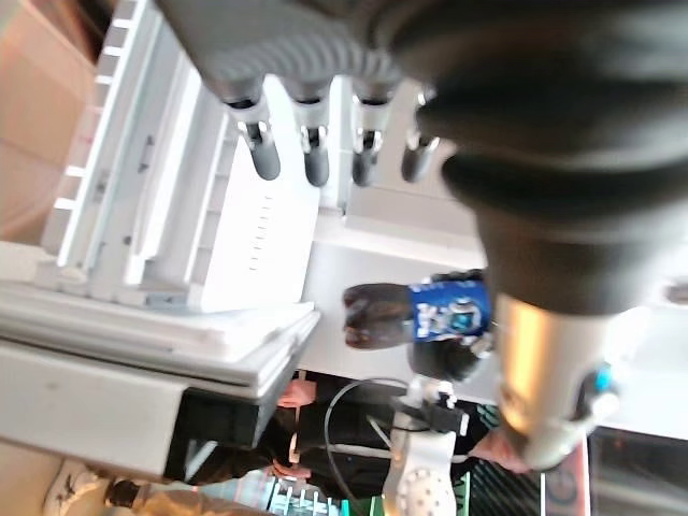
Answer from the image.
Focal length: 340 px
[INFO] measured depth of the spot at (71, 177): 286 mm
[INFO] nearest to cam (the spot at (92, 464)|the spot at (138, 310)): the spot at (92, 464)
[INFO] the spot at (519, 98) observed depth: 66 mm
